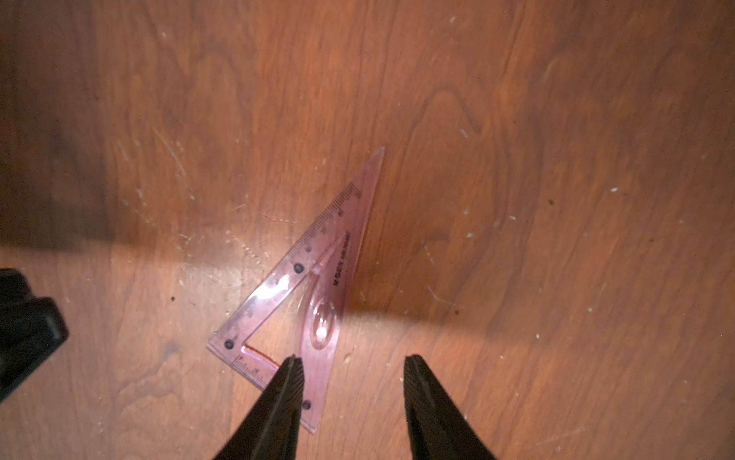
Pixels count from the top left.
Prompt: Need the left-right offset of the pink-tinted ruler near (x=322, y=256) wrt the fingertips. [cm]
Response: Left 1.6 cm

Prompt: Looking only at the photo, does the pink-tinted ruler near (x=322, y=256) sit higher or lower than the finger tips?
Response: Higher

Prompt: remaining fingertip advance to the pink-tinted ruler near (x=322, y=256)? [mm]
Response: 30 mm

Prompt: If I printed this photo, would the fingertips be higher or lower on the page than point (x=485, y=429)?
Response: Higher

